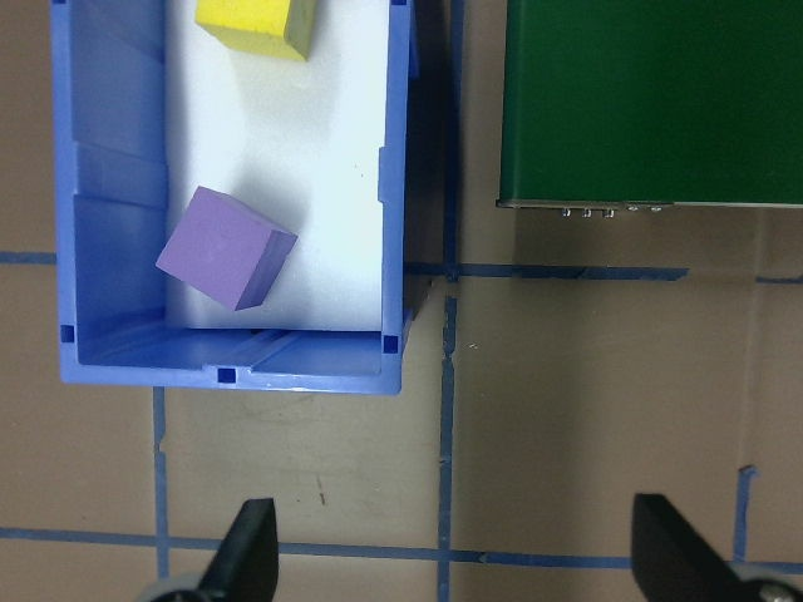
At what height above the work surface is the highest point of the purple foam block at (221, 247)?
Its top is 9.4 cm up.
